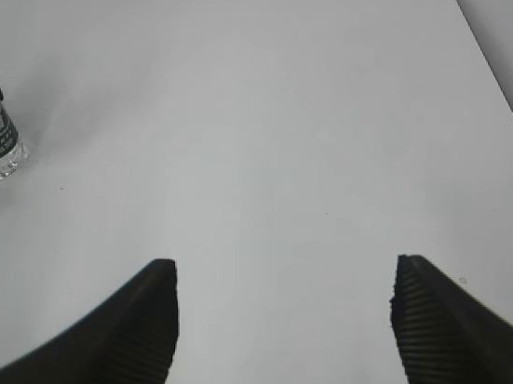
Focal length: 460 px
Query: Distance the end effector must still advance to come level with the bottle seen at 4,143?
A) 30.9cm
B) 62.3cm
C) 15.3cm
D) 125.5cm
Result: A
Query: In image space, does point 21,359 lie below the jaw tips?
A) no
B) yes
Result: B
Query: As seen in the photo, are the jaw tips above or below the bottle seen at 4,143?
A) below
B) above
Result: A
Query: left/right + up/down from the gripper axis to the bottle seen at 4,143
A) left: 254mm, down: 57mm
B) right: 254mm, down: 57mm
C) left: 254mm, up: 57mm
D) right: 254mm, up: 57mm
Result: A
